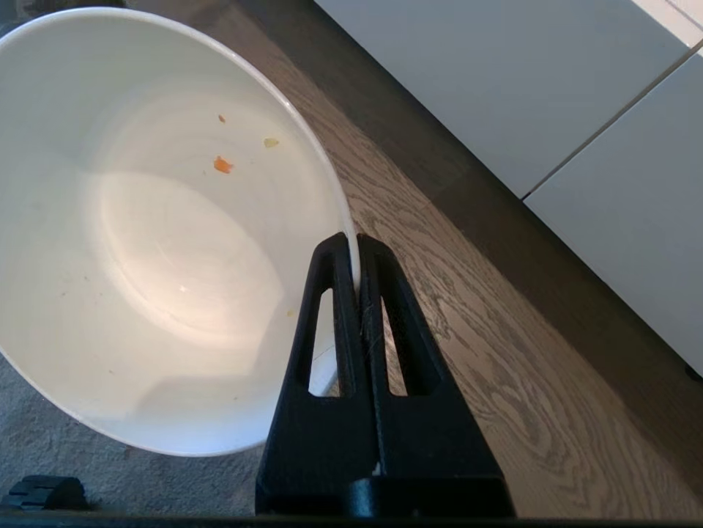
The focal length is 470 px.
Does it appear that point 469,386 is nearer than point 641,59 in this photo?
No

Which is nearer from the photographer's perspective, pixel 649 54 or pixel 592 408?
pixel 649 54

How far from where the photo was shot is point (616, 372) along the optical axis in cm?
71.1

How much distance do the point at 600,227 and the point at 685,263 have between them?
0.300 ft

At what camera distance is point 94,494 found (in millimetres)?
602

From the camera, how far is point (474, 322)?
70.9 cm

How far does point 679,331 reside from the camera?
57.3 cm

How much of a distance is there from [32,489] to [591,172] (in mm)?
717

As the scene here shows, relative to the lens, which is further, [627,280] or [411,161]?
[411,161]

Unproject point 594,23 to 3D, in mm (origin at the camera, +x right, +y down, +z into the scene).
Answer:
(194, -193, 391)

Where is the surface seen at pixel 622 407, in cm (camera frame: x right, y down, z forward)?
(38.6, 20.6, 70.0)

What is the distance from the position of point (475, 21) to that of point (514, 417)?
51.4cm

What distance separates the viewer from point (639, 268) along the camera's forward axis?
55.1 cm

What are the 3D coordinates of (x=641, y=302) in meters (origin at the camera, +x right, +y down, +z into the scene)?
(0.349, 0.047, 0.593)

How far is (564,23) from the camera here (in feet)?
1.342

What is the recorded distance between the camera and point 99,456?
2.010 feet

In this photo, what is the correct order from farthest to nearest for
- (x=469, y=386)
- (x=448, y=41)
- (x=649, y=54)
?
(x=469, y=386) > (x=448, y=41) > (x=649, y=54)

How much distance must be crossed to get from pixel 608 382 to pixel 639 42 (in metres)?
0.500

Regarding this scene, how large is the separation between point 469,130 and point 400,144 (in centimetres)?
16.7

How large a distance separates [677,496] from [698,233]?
0.433m

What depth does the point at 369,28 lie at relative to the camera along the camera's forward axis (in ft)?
2.097

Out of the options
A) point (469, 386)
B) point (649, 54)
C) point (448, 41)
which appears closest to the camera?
point (649, 54)

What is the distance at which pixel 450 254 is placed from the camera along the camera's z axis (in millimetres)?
730
